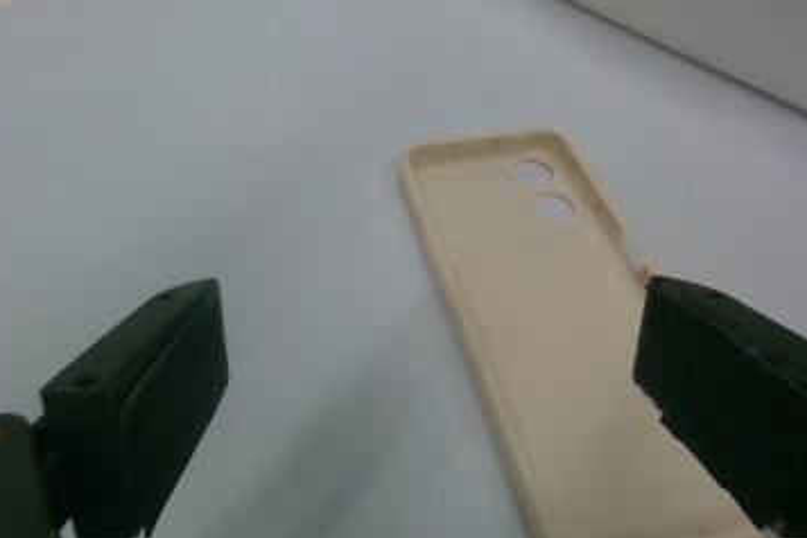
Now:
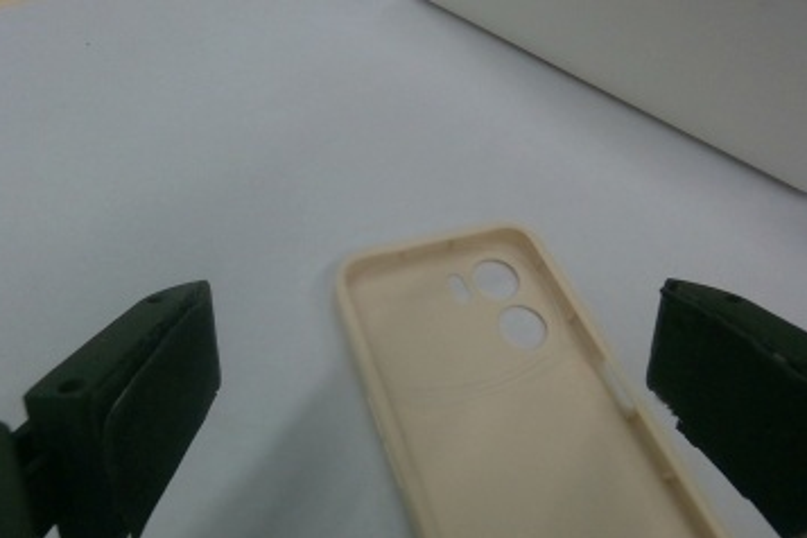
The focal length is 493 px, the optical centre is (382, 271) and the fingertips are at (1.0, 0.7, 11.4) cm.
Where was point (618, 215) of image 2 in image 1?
[647, 134]
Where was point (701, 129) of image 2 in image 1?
[730, 65]
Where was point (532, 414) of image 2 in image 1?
[557, 268]
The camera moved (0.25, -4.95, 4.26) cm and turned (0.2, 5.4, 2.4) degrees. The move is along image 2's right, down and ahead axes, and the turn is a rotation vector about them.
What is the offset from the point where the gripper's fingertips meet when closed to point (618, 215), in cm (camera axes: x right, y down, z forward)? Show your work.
In image 1: (647, 134)
Lens distortion: small
Corrected for the turn = (647, 134) rotated by (-0.2, -5.4, -2.4) degrees = (584, 132)
Disparity in y = 132 - 215 = -83 px
Pixels from centre = 132 - 271 = -139 px
Depth = (focal length × move down - pixels from centre × move ahead) / disparity = (493 × (-4.95) - (-139) × 4.26) / (-83) = (-2440.35 - (-592.14)) / (-83) = -1848.21 / (-83) = 22.3 cm
Right of the camera = (x - centre x) × depth / focal length = (618 - 382) × 22.3 / 493 = 10.7 cm
Down from the camera = (y - centre y) × depth / focal length = (215 - 271) × 22.3 / 493 = -2.5 cm
Offset = (right, down, depth) - fingertips = (10.7, -2.5, 22.3) - (1.0, 0.7, 11.4) = (9.7, -3.2, 10.9) cm
Between the fingers? no
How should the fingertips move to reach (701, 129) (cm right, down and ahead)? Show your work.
In image 1: (730, 65)
Lens distortion: small
Corrected for the turn = (730, 65) rotated by (-0.2, -5.4, -2.4) degrees = (656, 66)
Disparity in y = 66 - 129 = -63 px
Pixels from centre = 66 - 271 = -205 px
Depth = (focal length × move down - pixels from centre × move ahead) / disparity = (493 × (-4.95) - (-205) × 4.26) / (-63) = (-2440.35 - (-873.3)) / (-63) = -1567.05 / (-63) = 24.9 cm
Right of the camera ≈ 16.3 cm
Down from the camera ≈ -7.3 cm
Offset = (right, down, depth) - fingertips = (16.3, -7.3, 24.9) - (1.0, 0.7, 11.4) = (15.3, -8.0, 13.5) cm
Between the fingers? no
